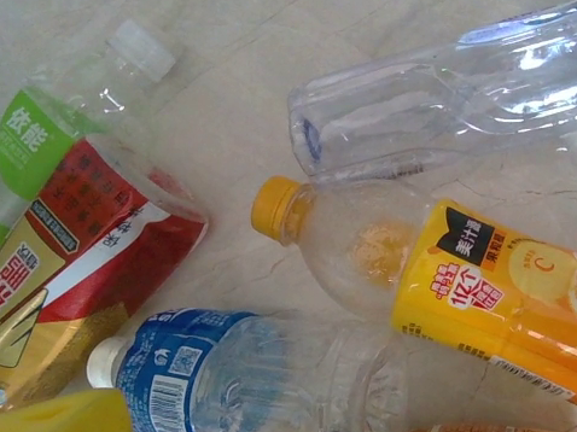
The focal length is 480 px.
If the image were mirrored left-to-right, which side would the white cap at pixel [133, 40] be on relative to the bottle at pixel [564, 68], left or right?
right
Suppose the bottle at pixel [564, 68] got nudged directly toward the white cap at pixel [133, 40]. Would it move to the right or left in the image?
left
